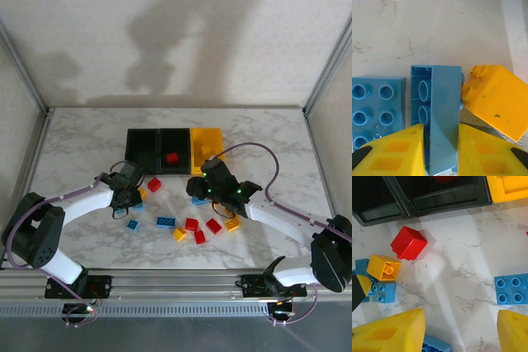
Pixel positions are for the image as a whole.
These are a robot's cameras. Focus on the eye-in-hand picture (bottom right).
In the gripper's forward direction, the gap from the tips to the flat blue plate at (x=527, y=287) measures 7.1 centimeters.
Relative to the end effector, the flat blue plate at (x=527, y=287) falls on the right.
